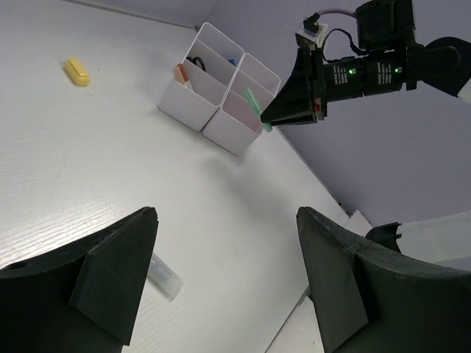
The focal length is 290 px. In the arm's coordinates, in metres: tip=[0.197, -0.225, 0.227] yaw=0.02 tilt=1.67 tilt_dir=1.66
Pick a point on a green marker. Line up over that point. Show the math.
Green marker: at (252, 101)
Going straight down, the gripper lands at: (103, 332)
Offset right in the picture: about 0.097 m
Offset up in the picture: about 0.347 m
Picture right, in the arm's axes = (cos(yaw), sin(yaw)) = (cos(0.02), sin(0.02)) = (1.000, 0.020)
Picture up, in the arm's axes = (-sin(yaw), cos(yaw)) = (-0.020, 1.000)
Move = offset right * picture right + offset up * picture up = 0.097 * (1.000, 0.020) + 0.347 * (-0.020, 1.000) = (0.090, 0.349) m
Target = tip + move = (0.197, -0.225) + (0.090, 0.349) = (0.287, 0.124) m
Distance to move = sqrt(0.090^2 + 0.349^2) = 0.360 m
Lined up before the move (within 0.02 m)? 0.360 >= 0.02, so no
